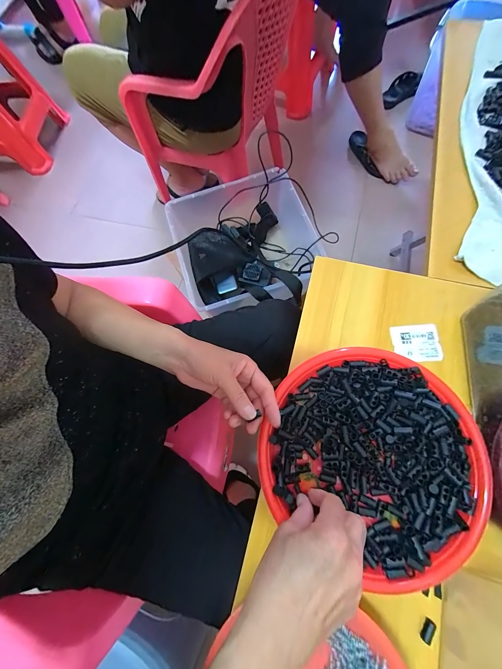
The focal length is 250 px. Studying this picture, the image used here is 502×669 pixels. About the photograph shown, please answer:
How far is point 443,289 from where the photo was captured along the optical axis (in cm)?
35.0

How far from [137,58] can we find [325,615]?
95.1 centimetres

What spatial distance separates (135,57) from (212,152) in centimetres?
23.0

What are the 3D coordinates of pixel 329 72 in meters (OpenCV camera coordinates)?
(0.347, -1.164, 1.131)

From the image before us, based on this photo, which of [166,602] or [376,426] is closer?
[376,426]

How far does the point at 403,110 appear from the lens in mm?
1076

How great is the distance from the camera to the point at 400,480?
281 millimetres

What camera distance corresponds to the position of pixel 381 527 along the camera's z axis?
10.90 inches

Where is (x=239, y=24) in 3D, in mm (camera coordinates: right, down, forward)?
(-21, -550, 453)

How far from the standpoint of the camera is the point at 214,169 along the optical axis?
758mm

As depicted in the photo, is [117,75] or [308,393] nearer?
[308,393]

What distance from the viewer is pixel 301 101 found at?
1.04m

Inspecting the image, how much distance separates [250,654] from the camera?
0.552 feet

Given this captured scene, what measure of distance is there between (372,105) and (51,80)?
5.944ft

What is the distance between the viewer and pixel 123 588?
35.1 cm

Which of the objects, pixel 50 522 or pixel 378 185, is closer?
pixel 50 522

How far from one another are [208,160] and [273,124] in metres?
0.28

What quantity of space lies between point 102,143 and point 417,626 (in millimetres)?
2299

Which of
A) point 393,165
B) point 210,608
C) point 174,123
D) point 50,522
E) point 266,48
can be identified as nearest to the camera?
point 50,522

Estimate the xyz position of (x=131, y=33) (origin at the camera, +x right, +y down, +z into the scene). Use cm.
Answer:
(-24.7, -62.2, 52.7)

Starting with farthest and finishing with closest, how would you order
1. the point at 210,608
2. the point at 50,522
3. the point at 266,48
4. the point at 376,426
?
the point at 266,48 > the point at 210,608 > the point at 376,426 > the point at 50,522

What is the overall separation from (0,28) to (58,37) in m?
0.42

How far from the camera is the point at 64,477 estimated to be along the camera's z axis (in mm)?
248
